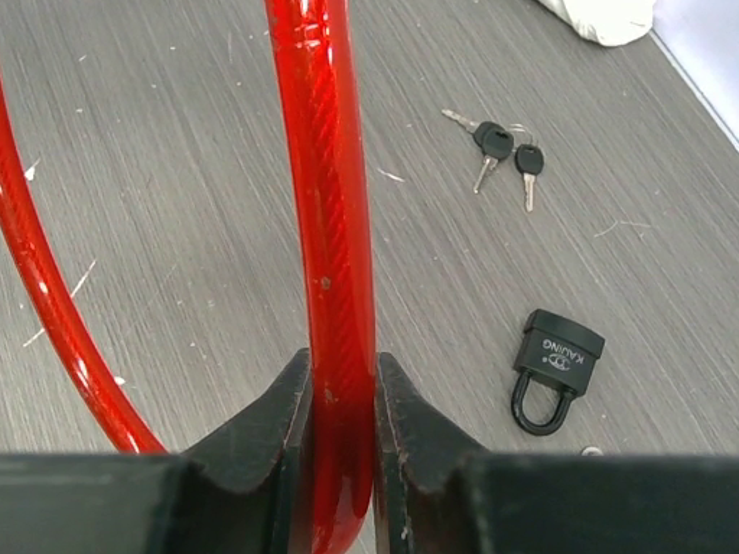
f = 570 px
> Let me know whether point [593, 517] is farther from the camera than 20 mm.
yes
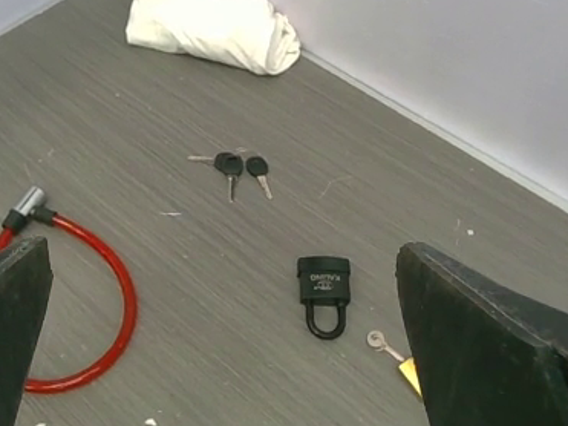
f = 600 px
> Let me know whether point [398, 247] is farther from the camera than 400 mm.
yes
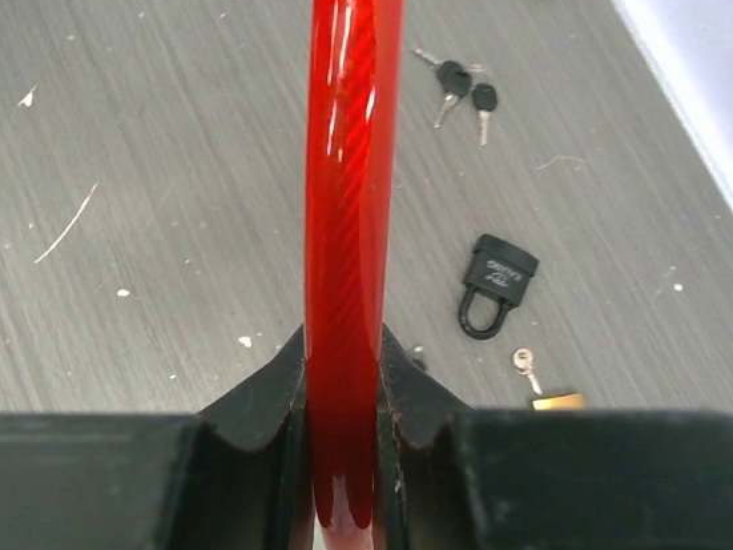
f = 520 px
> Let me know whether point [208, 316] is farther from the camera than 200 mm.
yes
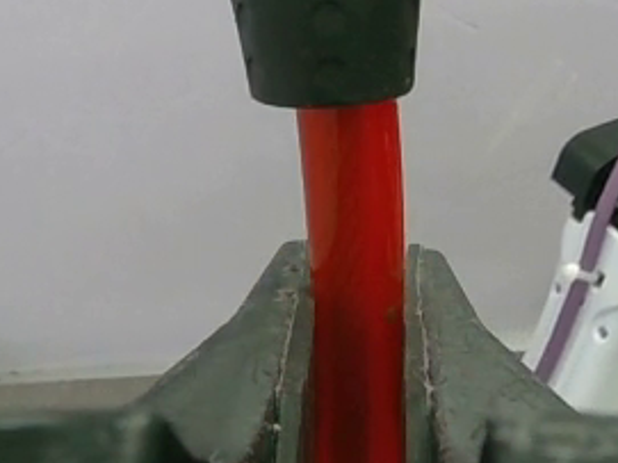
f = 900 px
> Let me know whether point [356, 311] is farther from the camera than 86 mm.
yes
